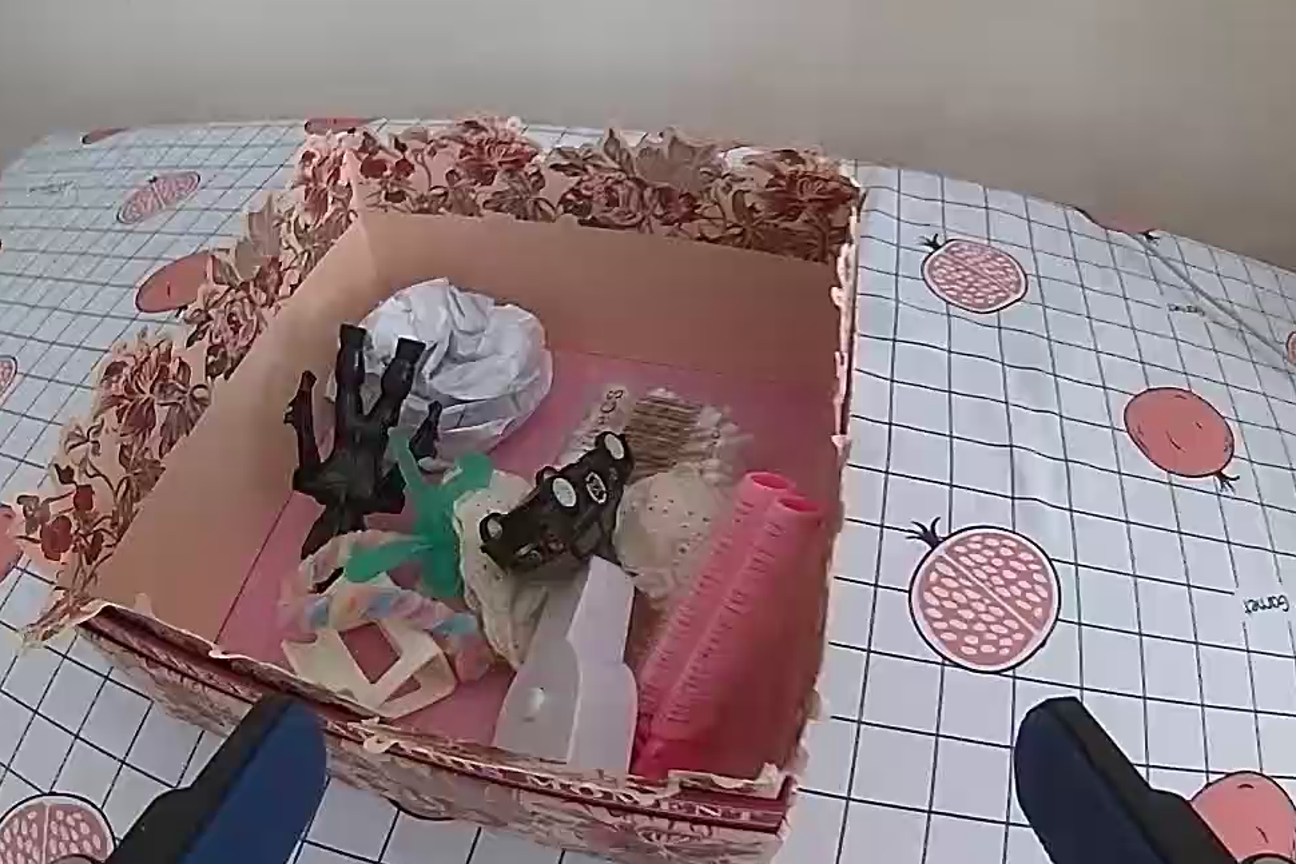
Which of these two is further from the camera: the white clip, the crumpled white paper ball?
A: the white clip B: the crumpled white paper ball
B
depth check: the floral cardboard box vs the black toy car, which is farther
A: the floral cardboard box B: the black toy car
A
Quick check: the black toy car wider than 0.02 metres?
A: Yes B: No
A
